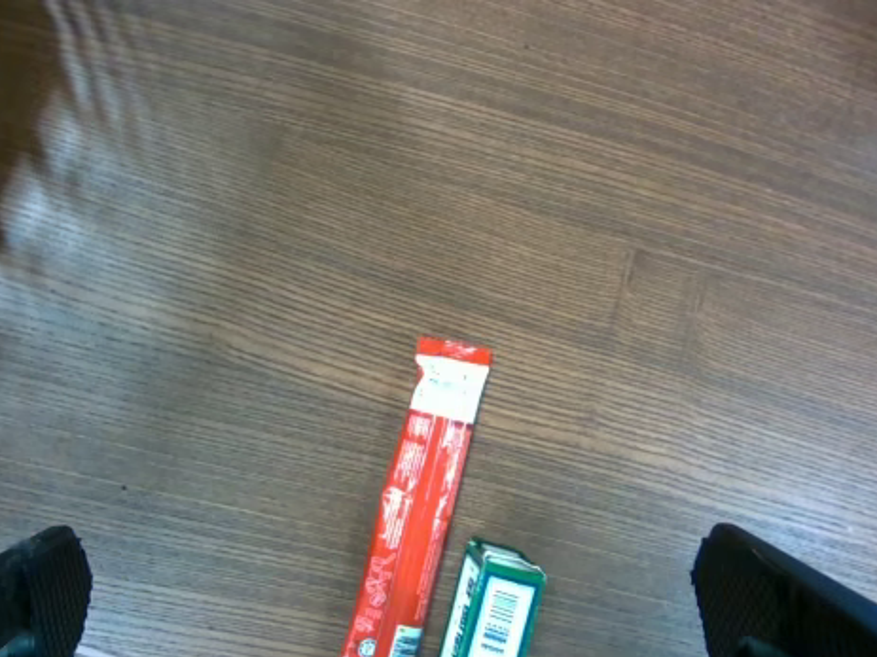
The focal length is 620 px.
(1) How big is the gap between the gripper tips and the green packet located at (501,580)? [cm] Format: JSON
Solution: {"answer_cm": 14.5}
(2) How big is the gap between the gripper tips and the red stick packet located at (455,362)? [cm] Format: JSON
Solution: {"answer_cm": 16.2}
